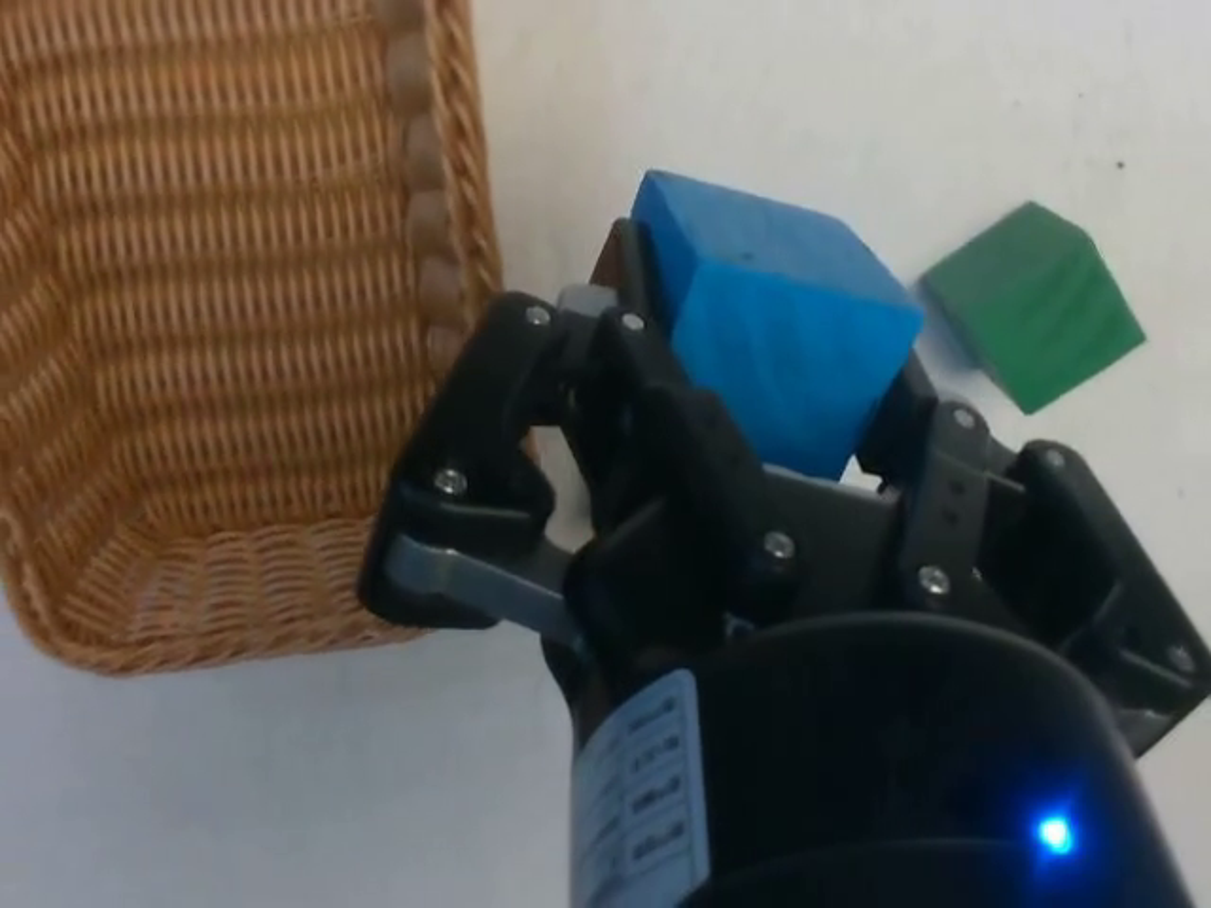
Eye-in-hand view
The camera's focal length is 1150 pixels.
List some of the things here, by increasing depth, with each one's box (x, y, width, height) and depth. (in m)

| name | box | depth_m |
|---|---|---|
| green block | [923, 202, 222, 210] | 0.401 |
| brown wicker basket | [0, 0, 500, 673] | 0.413 |

